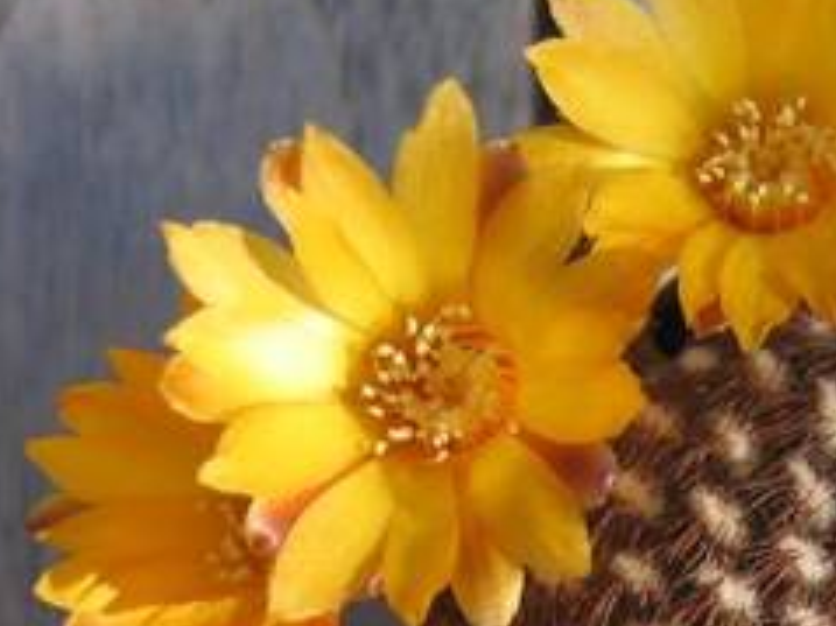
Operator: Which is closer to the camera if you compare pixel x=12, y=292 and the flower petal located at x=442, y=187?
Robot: In the comparison between pixel x=12, y=292 and the flower petal located at x=442, y=187, the closer to the camera is the flower petal located at x=442, y=187.
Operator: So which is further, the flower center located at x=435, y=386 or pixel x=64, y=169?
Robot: In this photo, of the flower center located at x=435, y=386 and pixel x=64, y=169, the more distant one is pixel x=64, y=169.
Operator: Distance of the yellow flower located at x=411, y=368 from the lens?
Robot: The camera sees the yellow flower located at x=411, y=368 at a depth of 11.2 inches.
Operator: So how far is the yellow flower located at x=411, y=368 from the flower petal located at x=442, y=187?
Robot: distance from the yellow flower located at x=411, y=368 to the flower petal located at x=442, y=187 is roughly 0.6 inches
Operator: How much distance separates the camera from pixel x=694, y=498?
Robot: From the viewpoint of this photo, pixel x=694, y=498 is 11.2 inches away.
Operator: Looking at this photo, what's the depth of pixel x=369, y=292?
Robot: Pixel x=369, y=292 has a depth from the camera of 11.2 inches.
